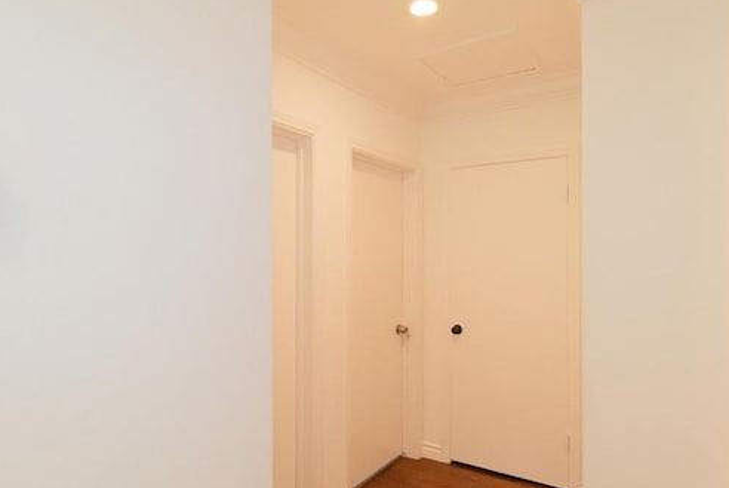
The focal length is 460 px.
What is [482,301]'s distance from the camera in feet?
10.3

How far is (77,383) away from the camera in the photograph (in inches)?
30.7

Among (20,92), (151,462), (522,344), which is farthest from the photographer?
(522,344)

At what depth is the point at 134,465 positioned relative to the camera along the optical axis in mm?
860

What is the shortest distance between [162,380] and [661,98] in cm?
187

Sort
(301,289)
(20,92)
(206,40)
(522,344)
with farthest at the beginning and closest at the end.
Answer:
1. (522,344)
2. (301,289)
3. (206,40)
4. (20,92)

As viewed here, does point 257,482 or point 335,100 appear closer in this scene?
point 257,482

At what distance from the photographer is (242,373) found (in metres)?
1.10

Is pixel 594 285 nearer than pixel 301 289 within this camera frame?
Yes

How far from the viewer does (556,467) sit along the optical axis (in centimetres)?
289

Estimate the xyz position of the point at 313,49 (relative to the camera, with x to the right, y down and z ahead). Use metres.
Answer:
(-0.26, -0.97, 2.34)

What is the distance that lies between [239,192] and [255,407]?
0.54m

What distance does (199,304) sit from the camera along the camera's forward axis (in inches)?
39.5

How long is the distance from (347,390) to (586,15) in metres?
2.09

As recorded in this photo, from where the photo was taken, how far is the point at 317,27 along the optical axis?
2.21 meters

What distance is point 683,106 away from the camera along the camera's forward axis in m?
1.72

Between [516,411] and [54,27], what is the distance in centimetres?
308

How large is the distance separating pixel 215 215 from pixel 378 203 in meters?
2.08

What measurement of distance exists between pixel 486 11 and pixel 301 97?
3.02ft

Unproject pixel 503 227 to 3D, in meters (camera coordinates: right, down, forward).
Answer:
(0.89, -0.10, 3.10)

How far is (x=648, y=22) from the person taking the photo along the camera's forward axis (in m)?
1.78

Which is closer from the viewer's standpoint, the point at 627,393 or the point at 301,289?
the point at 627,393

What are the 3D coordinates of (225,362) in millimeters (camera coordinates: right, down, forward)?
(-332, 283, 1061)
